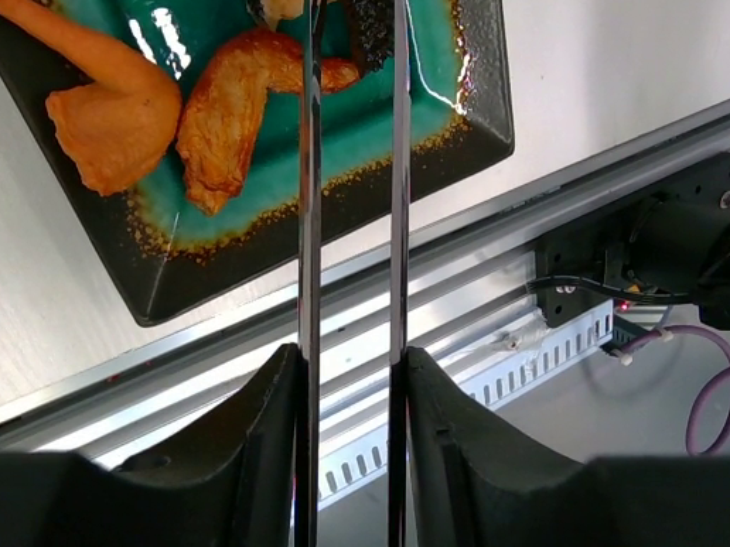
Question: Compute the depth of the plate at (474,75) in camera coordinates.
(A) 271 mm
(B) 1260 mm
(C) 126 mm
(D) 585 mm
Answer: A

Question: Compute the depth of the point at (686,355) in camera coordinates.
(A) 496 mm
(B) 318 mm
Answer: A

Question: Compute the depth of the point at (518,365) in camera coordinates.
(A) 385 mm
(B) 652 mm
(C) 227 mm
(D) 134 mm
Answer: A

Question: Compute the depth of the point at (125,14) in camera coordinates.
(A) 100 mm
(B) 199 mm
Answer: B

